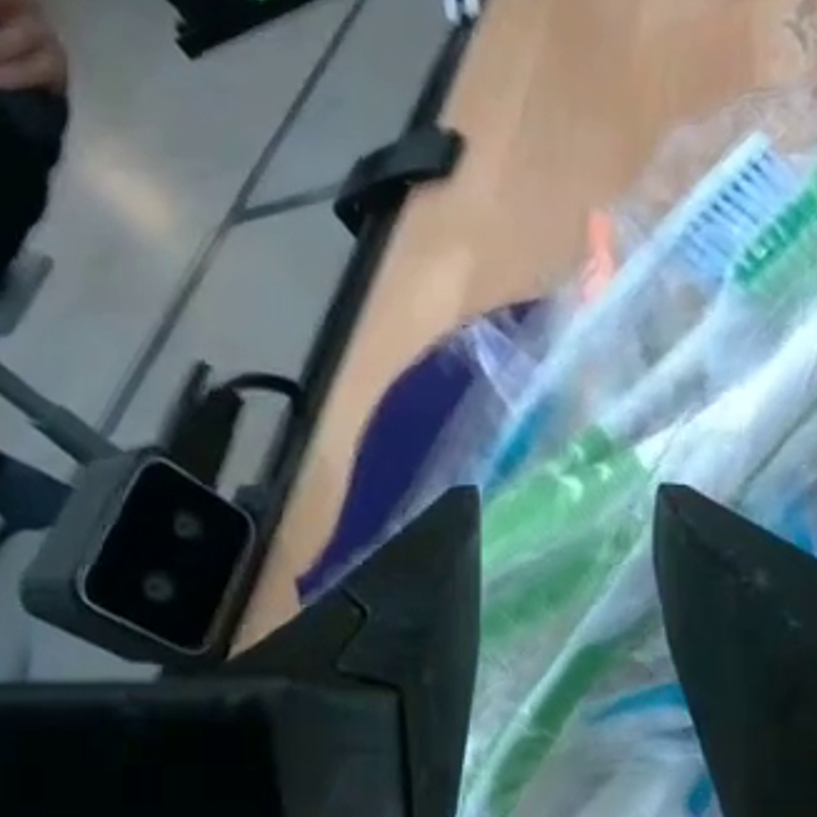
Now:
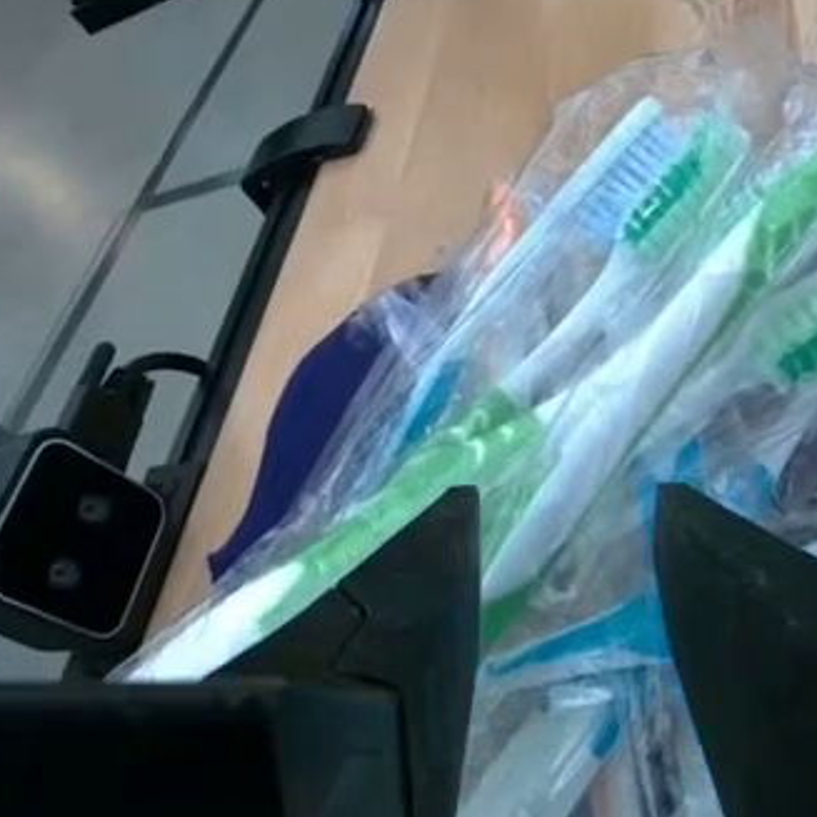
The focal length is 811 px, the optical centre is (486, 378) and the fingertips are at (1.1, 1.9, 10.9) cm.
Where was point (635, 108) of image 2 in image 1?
[743, 143]
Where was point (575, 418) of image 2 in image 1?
[679, 459]
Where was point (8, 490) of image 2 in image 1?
[111, 505]
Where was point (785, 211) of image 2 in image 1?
out of view
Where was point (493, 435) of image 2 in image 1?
[589, 472]
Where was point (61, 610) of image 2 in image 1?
[153, 625]
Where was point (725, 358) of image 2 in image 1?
out of view
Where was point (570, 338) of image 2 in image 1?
[673, 376]
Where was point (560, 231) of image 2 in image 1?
[663, 265]
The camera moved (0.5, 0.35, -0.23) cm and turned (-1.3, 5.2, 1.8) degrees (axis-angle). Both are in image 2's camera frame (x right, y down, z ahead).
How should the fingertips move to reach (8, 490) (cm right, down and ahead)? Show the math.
Match in image 1: (111, 505)
Lens distortion: small
Corrected for the turn = (111, 505) rotated by (1.3, -5.2, -1.8) degrees = (23, 505)
Shift in x = 23 − 8 = 15 px
Pixels from centre = 23 − 486 = -463 px
Depth = (focal length × move right − pixels from centre × move ahead) / shift = (811 × 0.5 − (-463) × (-0.23)) / 15 = (405.5 − 106.49) / 15 = 299.01 / 15 = 19.9 cm
Right of the camera = (x − centre x) × depth / focal length = (8 − 486) × 19.9 / 811 = -11.7 cm
Down from the camera = (y − centre y) × depth / focal length = (490 − 378) × 19.9 / 811 = 2.7 cm
Offset = (right, down, depth) − fingertips = (-11.7, 2.7, 19.9) − (1.1, 1.9, 10.9) = (-12.8, 0.8, 9.0) cm
Would the fingertips close on that exact spot? no
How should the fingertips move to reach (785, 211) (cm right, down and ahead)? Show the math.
Match in image 1: out of view, so can't triangulate
Estimated depth ≈ 13.0 cm
Right of the camera = (x − centre x) × depth / focal length = (785 − 486) × 13.0 / 811 = 4.8 cm
Down from the camera = (y − centre y) × depth / focal length = (211 − 378) × 13.0 / 811 = -2.7 cm
Offset = (right, down, depth) − fingertips = (4.8, -2.7, 13.0) − (1.1, 1.9, 10.9) = (3.7, -4.6, 2.1) cm
Would the fingertips close on that exact spot? no
